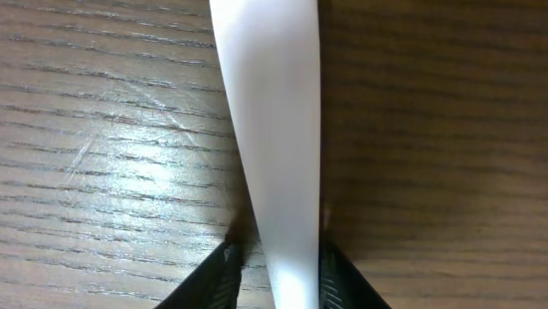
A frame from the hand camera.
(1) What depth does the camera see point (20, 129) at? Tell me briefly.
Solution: Estimated at 8.2 cm.
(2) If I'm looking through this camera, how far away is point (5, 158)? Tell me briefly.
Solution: Maybe 8.6 cm.
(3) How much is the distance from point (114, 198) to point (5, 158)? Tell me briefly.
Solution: About 3.0 cm.
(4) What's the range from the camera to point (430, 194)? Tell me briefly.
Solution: About 8.7 cm from the camera.
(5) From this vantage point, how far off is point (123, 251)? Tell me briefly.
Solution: That's 9.7 cm.
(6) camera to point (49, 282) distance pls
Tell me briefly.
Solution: I'd estimate 10.2 cm.
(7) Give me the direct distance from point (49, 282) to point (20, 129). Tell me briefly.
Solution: That's roughly 5.1 cm.
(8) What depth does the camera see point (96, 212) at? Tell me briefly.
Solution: Maybe 9.2 cm.
